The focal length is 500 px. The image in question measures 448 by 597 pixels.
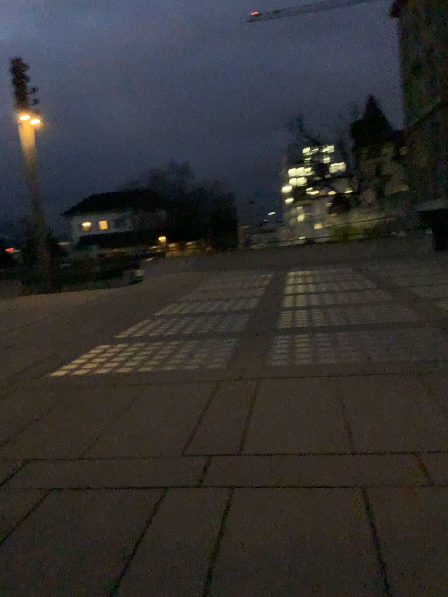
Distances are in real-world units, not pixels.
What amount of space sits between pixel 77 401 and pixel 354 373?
8.74 feet

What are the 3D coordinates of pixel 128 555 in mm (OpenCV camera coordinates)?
(-444, 1236, 2338)

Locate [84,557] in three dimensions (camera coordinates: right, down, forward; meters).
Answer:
(-0.66, 1.26, 2.35)

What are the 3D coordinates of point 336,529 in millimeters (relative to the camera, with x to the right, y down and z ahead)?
(547, 1150, 2410)

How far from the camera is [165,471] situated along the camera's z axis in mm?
3143

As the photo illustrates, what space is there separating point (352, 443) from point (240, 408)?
1099 mm

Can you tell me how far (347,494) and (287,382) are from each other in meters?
2.03

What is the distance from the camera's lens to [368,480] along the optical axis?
283 centimetres

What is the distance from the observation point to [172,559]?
2275 millimetres

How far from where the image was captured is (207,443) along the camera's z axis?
352 centimetres

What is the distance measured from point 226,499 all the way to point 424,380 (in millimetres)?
2471

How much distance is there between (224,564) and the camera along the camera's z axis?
222cm

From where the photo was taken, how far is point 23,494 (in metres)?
3.00

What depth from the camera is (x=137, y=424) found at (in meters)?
3.99

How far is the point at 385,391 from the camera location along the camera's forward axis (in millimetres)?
4219

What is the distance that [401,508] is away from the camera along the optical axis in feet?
8.29
